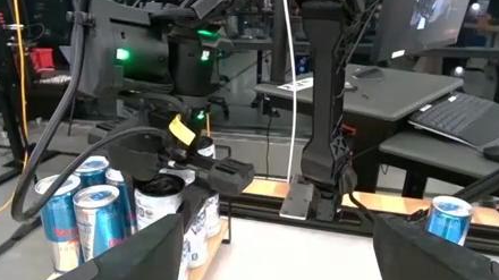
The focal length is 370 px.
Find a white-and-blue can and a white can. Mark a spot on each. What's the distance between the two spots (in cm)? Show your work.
White-and-blue can: at (451, 211), depth ≈ 48.2 cm
White can: at (157, 194), depth ≈ 39.6 cm
Gap in the image plane ≈ 37.0 cm
Depth gap = 48.2 - 39.6 = 8.6 cm
Distance = √(gap in the image plane² + depth gap²) = √(37.0² + 8.6²) = 38.0 cm
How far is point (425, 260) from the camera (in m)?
0.080
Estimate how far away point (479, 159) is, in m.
0.826
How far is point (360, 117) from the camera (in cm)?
93.0
